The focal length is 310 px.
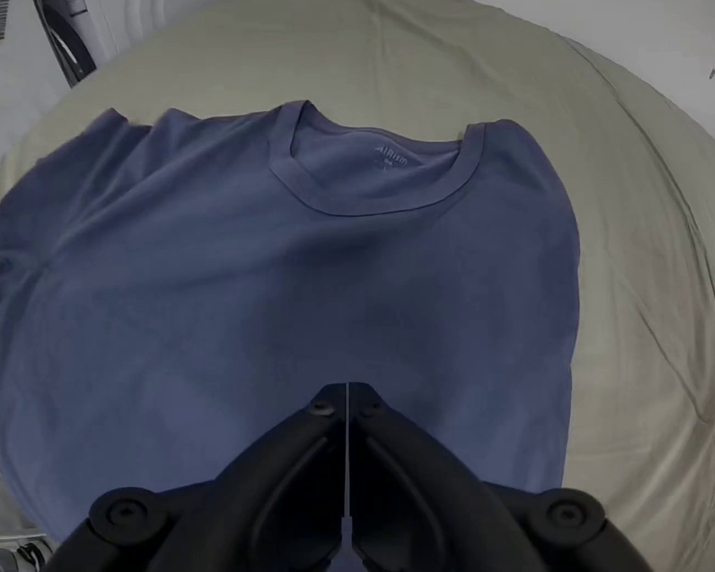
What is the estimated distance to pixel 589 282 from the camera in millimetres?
197

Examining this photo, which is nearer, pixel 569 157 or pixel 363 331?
pixel 363 331

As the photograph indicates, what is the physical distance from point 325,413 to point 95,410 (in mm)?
151

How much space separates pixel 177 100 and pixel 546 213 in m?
0.360

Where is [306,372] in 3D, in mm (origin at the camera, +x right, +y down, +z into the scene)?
(-26, 45, 157)

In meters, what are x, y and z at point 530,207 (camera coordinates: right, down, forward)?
(0.131, -0.057, 0.208)

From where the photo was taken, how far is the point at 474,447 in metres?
0.144

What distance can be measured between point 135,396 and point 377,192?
0.659 ft

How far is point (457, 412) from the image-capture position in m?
0.152

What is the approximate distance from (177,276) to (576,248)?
0.912ft

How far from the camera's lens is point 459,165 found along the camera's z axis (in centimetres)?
22.1

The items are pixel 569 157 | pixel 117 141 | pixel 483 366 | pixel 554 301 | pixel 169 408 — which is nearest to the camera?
pixel 169 408

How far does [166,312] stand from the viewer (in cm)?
16.1

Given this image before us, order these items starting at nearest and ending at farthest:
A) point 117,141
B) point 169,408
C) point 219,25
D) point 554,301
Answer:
point 169,408, point 554,301, point 117,141, point 219,25

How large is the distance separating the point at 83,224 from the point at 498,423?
0.306 meters

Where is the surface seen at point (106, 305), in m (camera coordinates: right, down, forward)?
(-0.158, 0.017, 0.156)

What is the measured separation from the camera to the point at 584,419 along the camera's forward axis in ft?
0.510

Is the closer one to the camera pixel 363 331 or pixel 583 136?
pixel 363 331

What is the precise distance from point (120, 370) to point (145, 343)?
0.023m

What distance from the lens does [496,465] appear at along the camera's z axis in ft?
0.462

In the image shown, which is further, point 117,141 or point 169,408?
point 117,141

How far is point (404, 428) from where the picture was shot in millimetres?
81

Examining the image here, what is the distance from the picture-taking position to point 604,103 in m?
0.337
